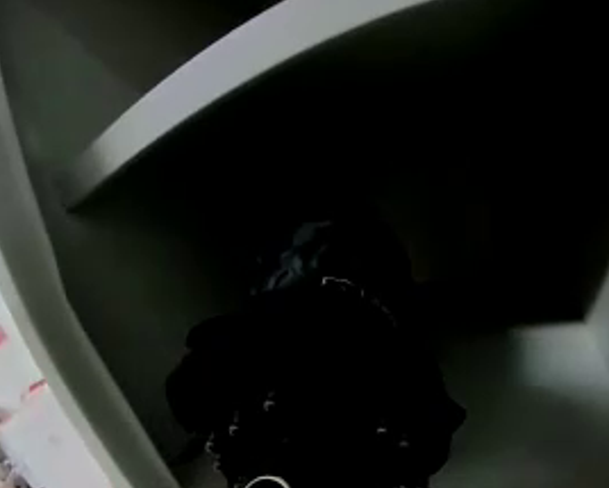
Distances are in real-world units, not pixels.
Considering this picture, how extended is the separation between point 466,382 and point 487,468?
0.09 meters

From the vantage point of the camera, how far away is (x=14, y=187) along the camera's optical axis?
150 mm

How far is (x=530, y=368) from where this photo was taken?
215 millimetres

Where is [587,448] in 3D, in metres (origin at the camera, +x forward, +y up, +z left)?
(0.127, -0.099, -0.154)

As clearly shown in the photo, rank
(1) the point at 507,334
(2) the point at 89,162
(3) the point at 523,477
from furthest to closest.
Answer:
(1) the point at 507,334
(2) the point at 89,162
(3) the point at 523,477

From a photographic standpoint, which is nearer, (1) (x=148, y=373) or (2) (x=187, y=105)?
(2) (x=187, y=105)

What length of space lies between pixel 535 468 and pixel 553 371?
9.9cm

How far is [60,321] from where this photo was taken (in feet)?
0.51

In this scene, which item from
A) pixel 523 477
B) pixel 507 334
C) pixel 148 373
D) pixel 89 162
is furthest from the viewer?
pixel 507 334

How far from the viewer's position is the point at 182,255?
0.26m

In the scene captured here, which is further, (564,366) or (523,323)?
(523,323)

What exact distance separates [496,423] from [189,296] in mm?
232

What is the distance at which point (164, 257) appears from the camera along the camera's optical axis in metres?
0.24

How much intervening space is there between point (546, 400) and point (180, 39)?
16.97 inches

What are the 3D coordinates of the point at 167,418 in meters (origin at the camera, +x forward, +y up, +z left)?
(0.205, -0.114, 0.097)

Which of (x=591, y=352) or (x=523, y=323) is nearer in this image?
(x=591, y=352)

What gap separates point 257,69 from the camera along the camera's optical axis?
12.8cm

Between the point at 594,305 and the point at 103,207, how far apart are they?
356 mm

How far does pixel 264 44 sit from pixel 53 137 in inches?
6.17

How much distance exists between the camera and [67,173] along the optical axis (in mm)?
189

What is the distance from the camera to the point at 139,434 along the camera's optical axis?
0.17 m

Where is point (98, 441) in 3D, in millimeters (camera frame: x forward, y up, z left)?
(153, -102, 117)

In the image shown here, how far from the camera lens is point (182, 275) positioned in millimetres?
252
